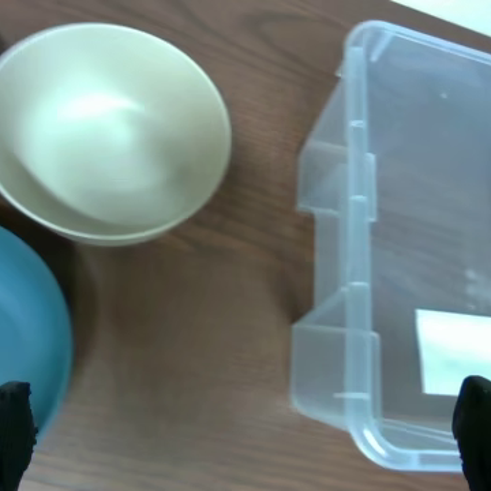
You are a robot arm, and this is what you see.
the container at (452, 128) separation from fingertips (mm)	379
